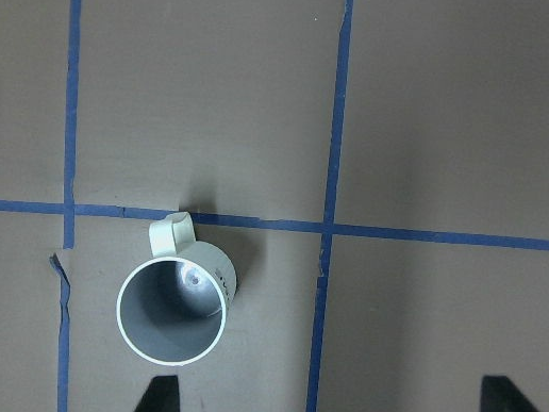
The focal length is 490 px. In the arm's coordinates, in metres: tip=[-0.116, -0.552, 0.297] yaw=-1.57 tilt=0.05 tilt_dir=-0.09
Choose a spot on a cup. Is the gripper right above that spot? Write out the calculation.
Cup: pixel (175, 299)
Where the gripper would land: (302, 252)
Offset right in the picture ≈ -0.120 m
Offset up in the picture ≈ -0.041 m
Picture right, in the arm's axes = (cos(yaw), sin(yaw)) = (cos(-1.57), sin(-1.57)) = (0.001, -1.000)
Picture up, in the arm's axes = (-sin(yaw), cos(yaw)) = (1.000, 0.001)
Move = offset right × picture right + offset up × picture up = -0.120 × (0.001, -1.000) + (-0.041) × (1.000, 0.001) = (-0.041, 0.120) m
Goal = tip + move = (-0.116, -0.552) + (-0.041, 0.120) = (-0.157, -0.432) m
Distance to move = √((-0.041)² + 0.120²) = 0.127 m
Lined up (within 0.02 m)? 0.127 ≥ 0.02, so no
